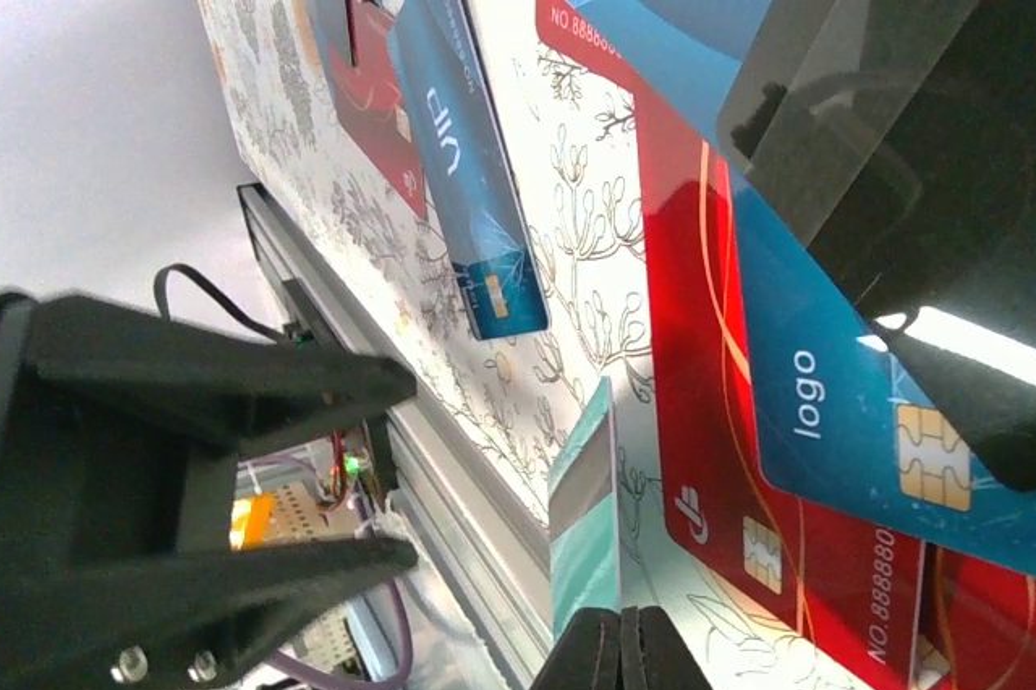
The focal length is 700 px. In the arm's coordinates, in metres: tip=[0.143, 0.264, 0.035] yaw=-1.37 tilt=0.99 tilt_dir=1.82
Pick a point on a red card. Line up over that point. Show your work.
Red card: pixel (735, 468)
Where the gripper would land: (771, 569)
Offset right in the picture: about -0.010 m
Offset up in the picture: about 0.013 m
Picture right, in the arm's axes = (cos(yaw), sin(yaw)) = (cos(-1.37), sin(-1.37)) = (0.199, -0.980)
Picture up, in the arm's axes = (-sin(yaw), cos(yaw)) = (0.980, 0.199)
Move = offset right * picture right + offset up * picture up = -0.010 * (0.199, -0.980) + 0.013 * (0.980, 0.199) = (0.011, 0.012) m
New position = tip + move = (0.143, 0.264) + (0.011, 0.012) = (0.154, 0.276) m
Length of the move = sqrt(0.011^2 + 0.012^2) = 0.016 m
Lined up to begin with (within 0.02 m)? 0.016 < 0.02, so yes
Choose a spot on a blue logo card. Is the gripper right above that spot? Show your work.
Blue logo card: pixel (900, 421)
Where the gripper would land: (771, 569)
Offset right in the picture: about 0.018 m
Offset up in the picture: about 0.035 m
Picture right, in the arm's axes = (cos(yaw), sin(yaw)) = (cos(-1.37), sin(-1.37)) = (0.199, -0.980)
Picture up, in the arm's axes = (-sin(yaw), cos(yaw)) = (0.980, 0.199)
Move = offset right * picture right + offset up * picture up = 0.018 * (0.199, -0.980) + 0.035 * (0.980, 0.199) = (0.038, -0.011) m
New position = tip + move = (0.143, 0.264) + (0.038, -0.011) = (0.181, 0.253) m
Length of the move = sqrt(0.038^2 + (-0.011)^2) = 0.040 m
Lined up (within 0.02 m)? 0.040 >= 0.02, so no
